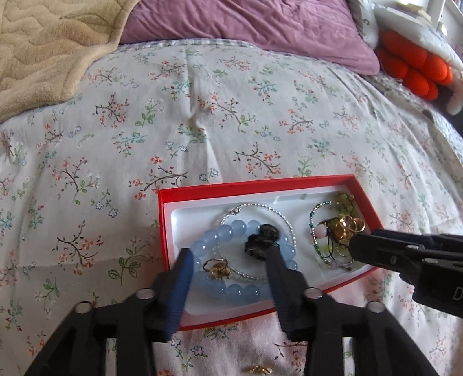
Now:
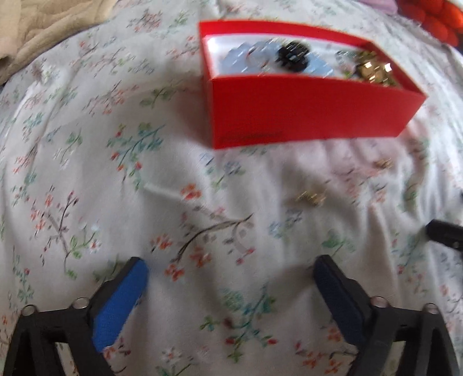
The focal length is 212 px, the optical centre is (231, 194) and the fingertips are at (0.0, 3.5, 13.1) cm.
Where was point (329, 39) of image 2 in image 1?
[305, 186]
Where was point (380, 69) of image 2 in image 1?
[354, 226]
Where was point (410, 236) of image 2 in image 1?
out of view
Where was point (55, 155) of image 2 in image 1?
[36, 297]
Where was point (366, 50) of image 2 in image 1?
[344, 192]
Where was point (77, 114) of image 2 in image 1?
[48, 256]
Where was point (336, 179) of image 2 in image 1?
[285, 352]
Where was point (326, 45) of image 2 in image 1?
[301, 195]
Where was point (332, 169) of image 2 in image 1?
[283, 342]
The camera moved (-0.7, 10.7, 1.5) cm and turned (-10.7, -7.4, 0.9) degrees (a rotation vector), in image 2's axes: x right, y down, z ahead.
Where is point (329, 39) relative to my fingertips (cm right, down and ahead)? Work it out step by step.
Same point in image 1: (305, 186)
Lens distortion: too large to triangulate
Estimated depth ~ 14.1 cm
Right of the camera ~ 9.0 cm
Down from the camera ~ -14.4 cm
From the fingertips = (right, down, depth) - fingertips = (9.0, -14.4, 14.1) - (0.0, 3.5, 13.1) = (9.0, -17.9, 1.0) cm
Between the fingers? no
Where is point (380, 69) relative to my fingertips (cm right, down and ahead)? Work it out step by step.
Same point in image 1: (354, 226)
Lens distortion: too large to triangulate
Estimated depth ~ 12.6 cm
Right of the camera ~ 13.1 cm
Down from the camera ~ -11.0 cm
From the fingertips = (right, down, depth) - fingertips = (13.1, -11.0, 12.6) - (0.0, 3.5, 13.1) = (13.1, -14.5, -0.5) cm
Between the fingers? no
